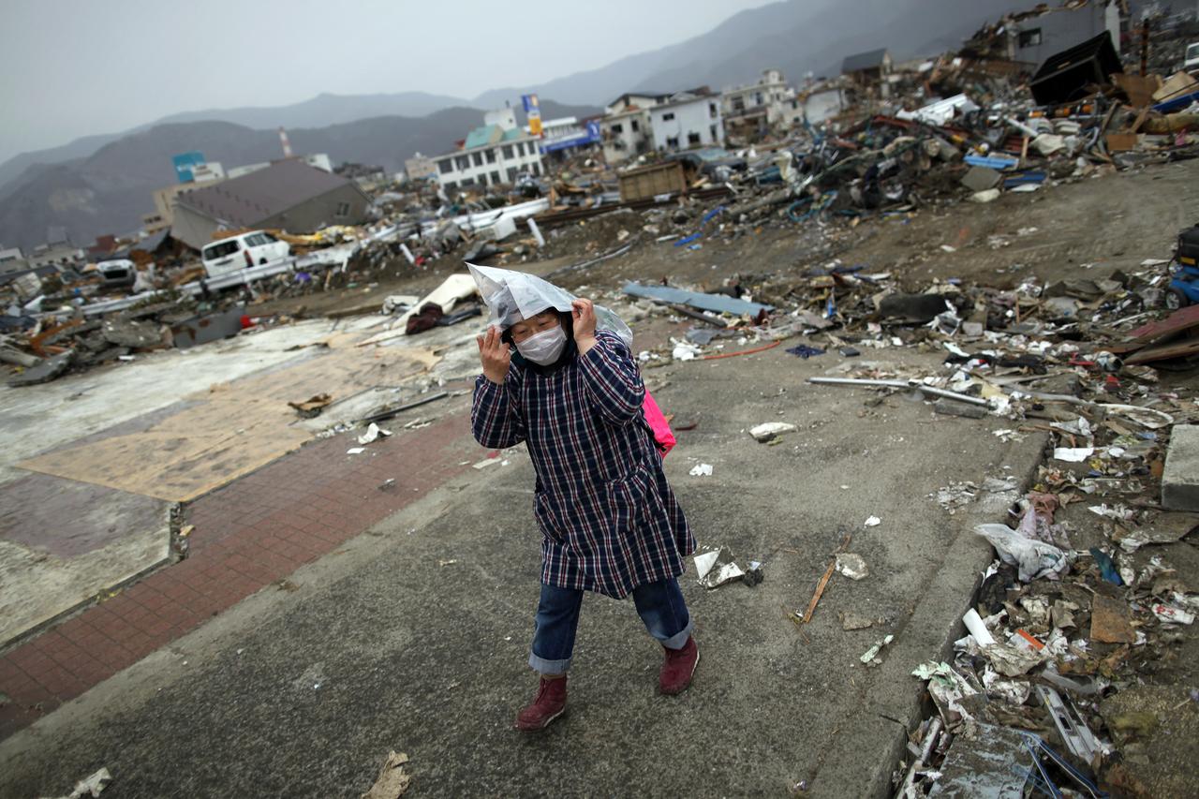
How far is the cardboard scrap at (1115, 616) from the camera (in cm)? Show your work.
Endpoints: (1109, 596), (1109, 644)
Physical size ≈ 19.6 cm
Size in pixels = 644 - 596 = 48 px
Focal length ≈ 620 px
Distance from the camera = focal length · physical size / size in pixels = 620 · 19.6 / 48 = 253.2 cm
